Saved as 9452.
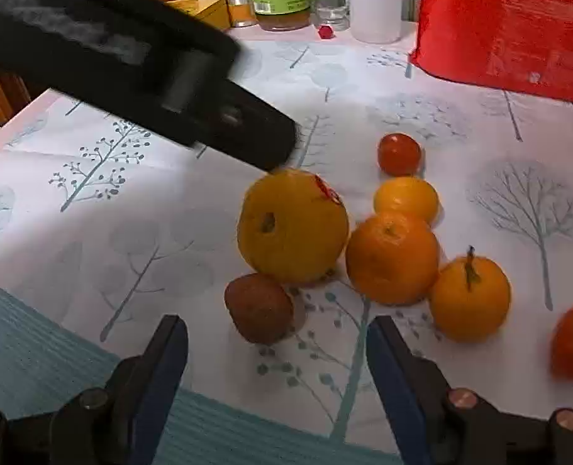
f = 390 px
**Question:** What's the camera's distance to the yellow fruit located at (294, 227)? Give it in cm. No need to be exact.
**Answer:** The yellow fruit located at (294, 227) sits about 17 cm away.

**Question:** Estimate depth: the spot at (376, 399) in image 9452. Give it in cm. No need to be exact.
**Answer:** Estimated at 15 cm.

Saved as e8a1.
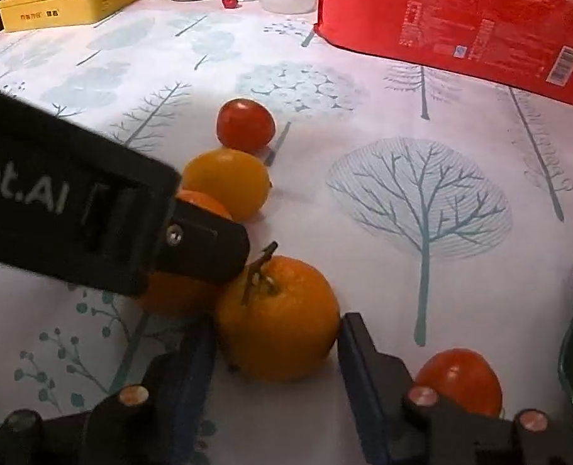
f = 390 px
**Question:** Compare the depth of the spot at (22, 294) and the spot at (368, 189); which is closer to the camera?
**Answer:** Pretty sure it's the spot at (22, 294).

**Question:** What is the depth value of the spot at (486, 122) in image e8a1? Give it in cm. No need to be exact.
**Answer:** Its depth is about 24 cm.

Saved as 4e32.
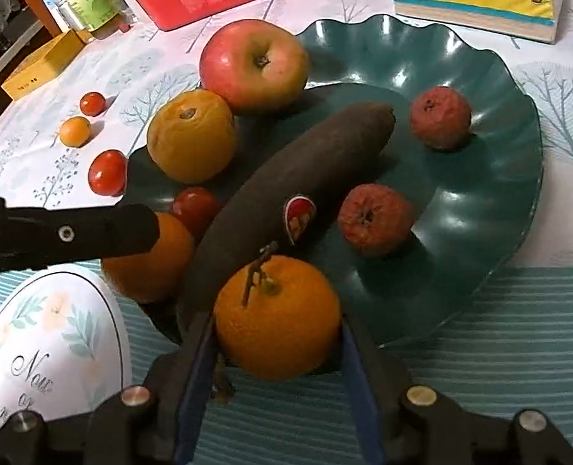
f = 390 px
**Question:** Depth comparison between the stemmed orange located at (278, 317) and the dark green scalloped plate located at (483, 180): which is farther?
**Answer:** Probably the dark green scalloped plate.

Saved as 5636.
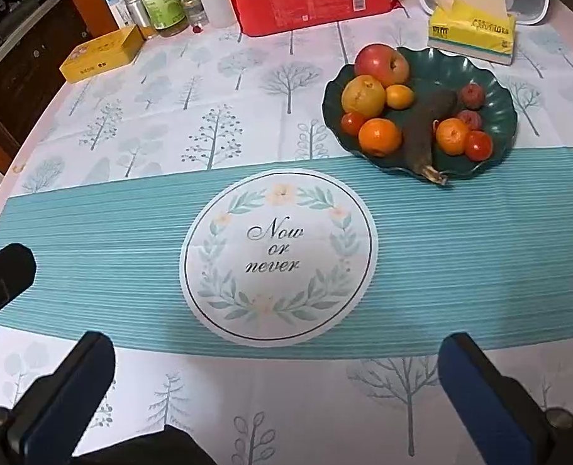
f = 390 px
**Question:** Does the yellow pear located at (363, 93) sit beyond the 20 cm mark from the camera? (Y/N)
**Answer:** Y

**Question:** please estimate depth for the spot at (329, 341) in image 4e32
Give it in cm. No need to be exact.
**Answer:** Roughly 11 cm.

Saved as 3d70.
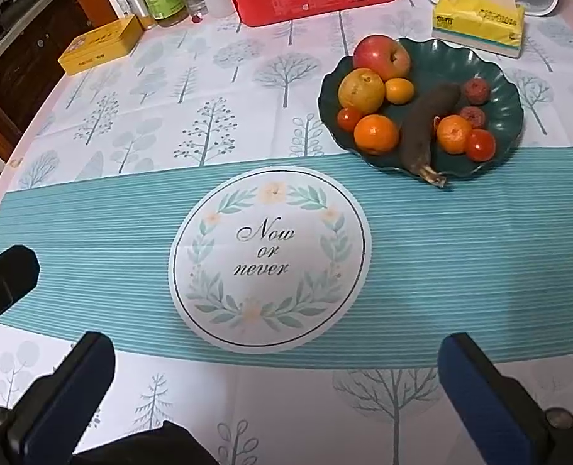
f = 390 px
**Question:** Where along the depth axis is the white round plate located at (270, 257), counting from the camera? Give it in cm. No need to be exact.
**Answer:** It's 37 cm away.

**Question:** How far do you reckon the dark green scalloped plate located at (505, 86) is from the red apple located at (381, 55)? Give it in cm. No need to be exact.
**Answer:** They're about 16 cm apart.

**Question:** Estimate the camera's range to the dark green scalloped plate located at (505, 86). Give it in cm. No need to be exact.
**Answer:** I'd estimate 38 cm.

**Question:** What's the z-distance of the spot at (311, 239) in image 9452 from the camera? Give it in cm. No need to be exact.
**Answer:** I'd estimate 17 cm.

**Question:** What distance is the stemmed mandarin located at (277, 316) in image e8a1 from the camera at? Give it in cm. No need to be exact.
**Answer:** About 10 cm from the camera.

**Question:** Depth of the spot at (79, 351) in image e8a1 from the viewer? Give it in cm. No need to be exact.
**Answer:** The spot at (79, 351) in image e8a1 sits about 12 cm away.

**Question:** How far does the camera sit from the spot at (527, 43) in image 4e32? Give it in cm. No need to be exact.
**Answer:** The spot at (527, 43) in image 4e32 sits about 21 cm away.

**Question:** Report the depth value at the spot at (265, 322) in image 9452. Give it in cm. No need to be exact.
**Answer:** The depth is 16 cm.

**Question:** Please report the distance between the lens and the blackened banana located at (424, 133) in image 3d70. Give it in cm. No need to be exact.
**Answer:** It's 36 cm away.

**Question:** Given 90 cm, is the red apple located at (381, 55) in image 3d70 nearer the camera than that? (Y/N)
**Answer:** Y

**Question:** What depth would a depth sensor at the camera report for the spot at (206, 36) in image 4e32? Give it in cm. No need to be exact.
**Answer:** Approximately 38 cm.

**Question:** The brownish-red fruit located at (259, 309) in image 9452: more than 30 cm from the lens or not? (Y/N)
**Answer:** N

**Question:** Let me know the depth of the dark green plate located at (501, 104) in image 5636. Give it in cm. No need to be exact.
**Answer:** The camera is 40 cm from the dark green plate located at (501, 104) in image 5636.

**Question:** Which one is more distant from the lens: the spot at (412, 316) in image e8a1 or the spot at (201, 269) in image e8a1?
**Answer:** The spot at (412, 316) in image e8a1, I'd say.

